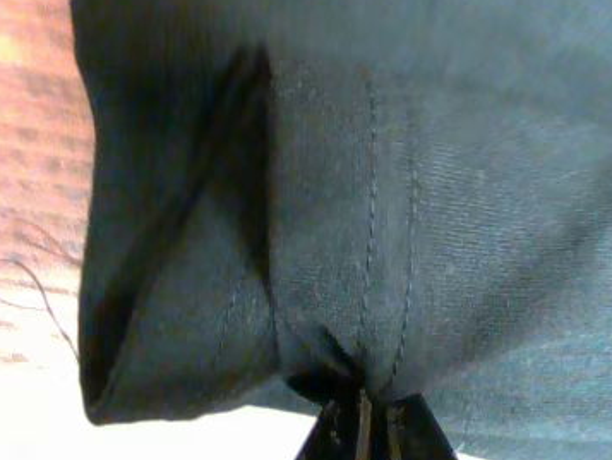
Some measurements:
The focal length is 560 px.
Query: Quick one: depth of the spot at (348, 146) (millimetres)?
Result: approximately 96 mm
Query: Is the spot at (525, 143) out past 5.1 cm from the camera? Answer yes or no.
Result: yes
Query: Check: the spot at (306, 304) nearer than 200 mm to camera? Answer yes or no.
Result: yes
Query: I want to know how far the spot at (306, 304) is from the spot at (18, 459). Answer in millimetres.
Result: approximately 70 mm
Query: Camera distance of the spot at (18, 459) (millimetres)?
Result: approximately 122 mm
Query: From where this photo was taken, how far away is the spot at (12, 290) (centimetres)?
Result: approximately 11.3 cm
